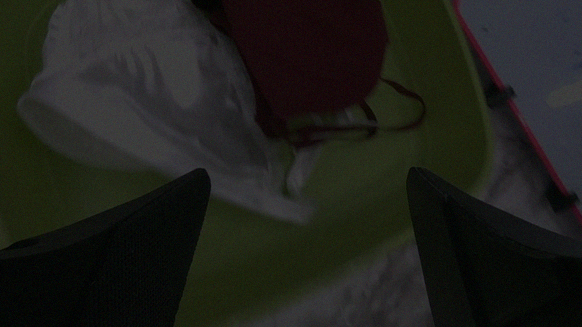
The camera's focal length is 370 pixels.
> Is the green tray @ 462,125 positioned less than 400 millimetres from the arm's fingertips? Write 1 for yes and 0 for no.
1
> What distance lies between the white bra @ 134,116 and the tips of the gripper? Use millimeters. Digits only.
124
